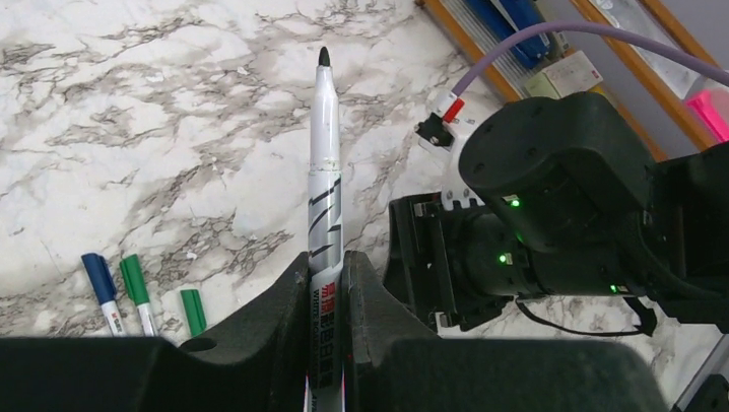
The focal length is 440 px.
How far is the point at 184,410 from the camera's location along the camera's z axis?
4.0cm

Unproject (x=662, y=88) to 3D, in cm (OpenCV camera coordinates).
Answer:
(30.7, -12.1, 45.9)

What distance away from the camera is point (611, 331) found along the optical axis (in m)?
0.52

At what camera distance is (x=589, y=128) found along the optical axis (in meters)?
0.19

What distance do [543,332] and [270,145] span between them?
35.4 centimetres

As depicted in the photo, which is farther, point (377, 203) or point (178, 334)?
point (377, 203)

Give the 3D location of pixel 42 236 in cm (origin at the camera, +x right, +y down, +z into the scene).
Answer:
(-25.0, 2.4, 33.1)

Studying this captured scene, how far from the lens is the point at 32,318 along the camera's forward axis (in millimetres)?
310

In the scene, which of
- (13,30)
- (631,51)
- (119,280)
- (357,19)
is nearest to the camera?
(119,280)

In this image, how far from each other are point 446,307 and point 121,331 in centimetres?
24.0

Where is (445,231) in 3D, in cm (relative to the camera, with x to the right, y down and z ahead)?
(5.5, 1.8, 30.1)

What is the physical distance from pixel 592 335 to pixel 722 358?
0.718 feet

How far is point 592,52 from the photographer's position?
2.155 feet

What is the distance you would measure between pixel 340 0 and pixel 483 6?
0.21 m

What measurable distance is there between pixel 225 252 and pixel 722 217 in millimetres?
337

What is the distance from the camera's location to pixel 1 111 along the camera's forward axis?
35.2 cm

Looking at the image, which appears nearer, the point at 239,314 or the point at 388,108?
the point at 239,314

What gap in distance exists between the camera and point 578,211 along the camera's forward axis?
210mm

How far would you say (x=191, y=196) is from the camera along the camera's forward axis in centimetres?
38.8

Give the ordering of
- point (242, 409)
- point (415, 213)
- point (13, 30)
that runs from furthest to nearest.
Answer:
point (13, 30) → point (415, 213) → point (242, 409)

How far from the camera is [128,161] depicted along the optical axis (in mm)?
378

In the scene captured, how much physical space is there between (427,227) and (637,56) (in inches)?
13.18

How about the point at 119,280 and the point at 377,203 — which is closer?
the point at 119,280
